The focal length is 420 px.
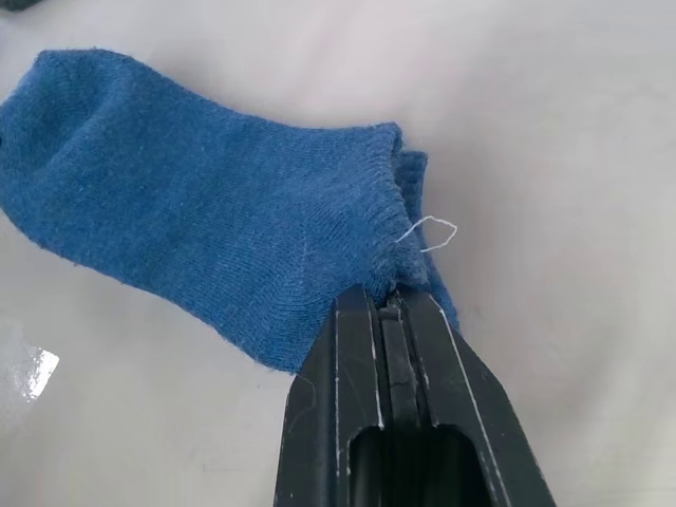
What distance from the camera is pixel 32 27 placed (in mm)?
229

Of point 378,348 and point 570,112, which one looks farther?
point 570,112

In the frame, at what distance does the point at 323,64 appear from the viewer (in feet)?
0.60

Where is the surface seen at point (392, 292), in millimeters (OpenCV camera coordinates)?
(12, 8, 87)

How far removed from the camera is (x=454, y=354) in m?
0.07

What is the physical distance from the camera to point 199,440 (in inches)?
6.00

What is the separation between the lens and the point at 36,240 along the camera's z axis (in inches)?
5.10

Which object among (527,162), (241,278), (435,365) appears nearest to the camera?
(435,365)

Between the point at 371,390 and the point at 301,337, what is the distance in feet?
0.15

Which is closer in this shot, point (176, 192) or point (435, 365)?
point (435, 365)

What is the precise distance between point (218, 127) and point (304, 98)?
0.05 meters

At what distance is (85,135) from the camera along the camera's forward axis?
5.28 inches

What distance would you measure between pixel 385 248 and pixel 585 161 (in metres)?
0.11

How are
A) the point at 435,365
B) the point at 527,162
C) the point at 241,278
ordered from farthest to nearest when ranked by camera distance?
the point at 527,162 → the point at 241,278 → the point at 435,365

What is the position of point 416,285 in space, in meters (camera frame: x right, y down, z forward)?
(0.018, 0.007, 0.087)

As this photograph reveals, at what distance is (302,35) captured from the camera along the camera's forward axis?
19.1 centimetres

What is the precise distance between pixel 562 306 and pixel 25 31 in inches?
11.73

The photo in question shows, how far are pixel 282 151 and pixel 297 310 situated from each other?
0.06m

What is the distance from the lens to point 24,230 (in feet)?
0.42

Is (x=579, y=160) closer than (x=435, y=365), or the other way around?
(x=435, y=365)

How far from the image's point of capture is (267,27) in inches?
7.71

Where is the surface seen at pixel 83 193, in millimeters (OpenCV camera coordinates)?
(-79, -19, 132)

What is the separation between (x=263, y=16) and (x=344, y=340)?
0.609 ft
